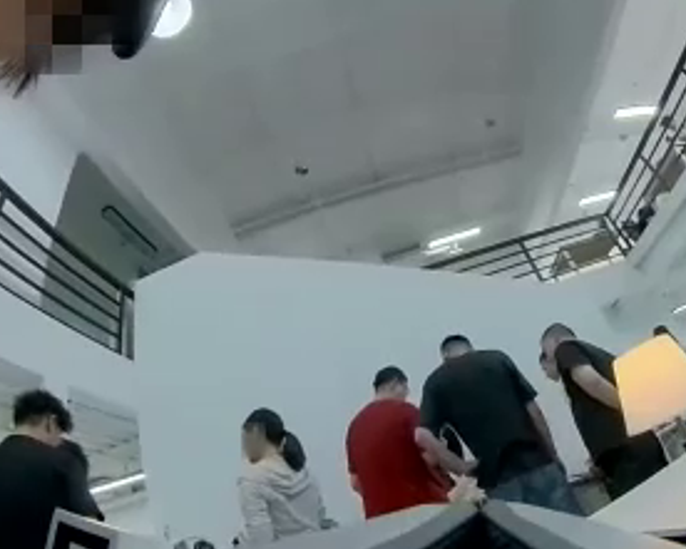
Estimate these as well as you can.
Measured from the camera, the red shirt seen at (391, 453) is 1.85 m away.
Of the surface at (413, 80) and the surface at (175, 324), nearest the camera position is the surface at (175, 324).
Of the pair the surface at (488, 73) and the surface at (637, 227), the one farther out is the surface at (488, 73).
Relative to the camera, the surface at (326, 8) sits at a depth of 3.97 m.
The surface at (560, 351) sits 1.48 m from the camera.
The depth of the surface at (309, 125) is 5.23 m.
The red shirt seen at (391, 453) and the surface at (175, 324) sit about 2.29 m from each other.
